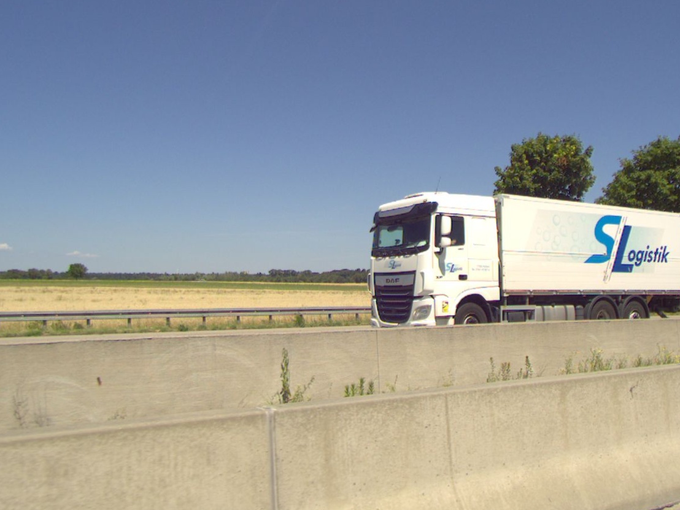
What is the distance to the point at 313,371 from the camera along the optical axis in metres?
5.44

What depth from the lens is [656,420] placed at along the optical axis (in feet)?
14.1

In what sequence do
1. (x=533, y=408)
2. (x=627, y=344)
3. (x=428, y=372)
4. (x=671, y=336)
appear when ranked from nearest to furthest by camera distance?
(x=533, y=408), (x=428, y=372), (x=627, y=344), (x=671, y=336)

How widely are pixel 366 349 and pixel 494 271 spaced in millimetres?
9584

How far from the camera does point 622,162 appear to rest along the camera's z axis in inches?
1707

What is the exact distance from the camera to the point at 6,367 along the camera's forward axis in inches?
163

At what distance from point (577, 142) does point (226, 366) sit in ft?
113

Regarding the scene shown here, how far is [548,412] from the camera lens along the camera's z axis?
3761 millimetres

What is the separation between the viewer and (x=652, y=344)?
8.01 metres

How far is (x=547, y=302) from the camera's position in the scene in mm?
15678

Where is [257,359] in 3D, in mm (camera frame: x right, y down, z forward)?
(-709, 865, 5191)

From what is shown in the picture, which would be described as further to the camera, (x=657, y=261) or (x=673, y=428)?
(x=657, y=261)

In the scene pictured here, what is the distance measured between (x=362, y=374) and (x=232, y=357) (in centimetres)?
129

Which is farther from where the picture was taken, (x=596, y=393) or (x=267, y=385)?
(x=267, y=385)

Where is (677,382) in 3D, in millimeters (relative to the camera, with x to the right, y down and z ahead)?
(2516, 915, 4520)

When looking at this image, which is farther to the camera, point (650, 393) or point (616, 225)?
point (616, 225)

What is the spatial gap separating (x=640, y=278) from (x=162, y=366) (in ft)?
53.4

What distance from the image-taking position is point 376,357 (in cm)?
577

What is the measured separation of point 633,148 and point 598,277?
30.4m

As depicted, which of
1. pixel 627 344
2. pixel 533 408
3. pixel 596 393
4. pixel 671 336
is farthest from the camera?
pixel 671 336

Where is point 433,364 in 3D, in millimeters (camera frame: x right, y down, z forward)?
(954, 1066, 6128)

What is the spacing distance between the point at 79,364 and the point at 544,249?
13172 millimetres

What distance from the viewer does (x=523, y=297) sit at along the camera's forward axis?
1524 centimetres
